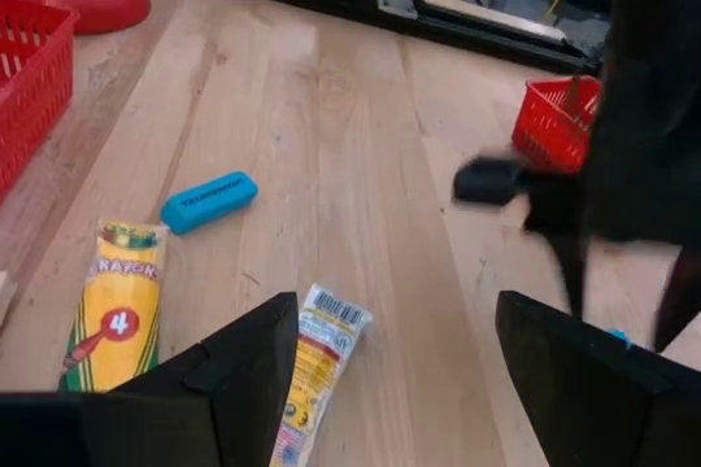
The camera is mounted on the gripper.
Q1. Depth to the light-blue eraser at column 212, row 200, please. Measure in cm. Leave out the unit.
A1. 25

Q2. how long the light-blue eraser at column 212, row 200 is (cm)? Leave out the unit.
A2. 6

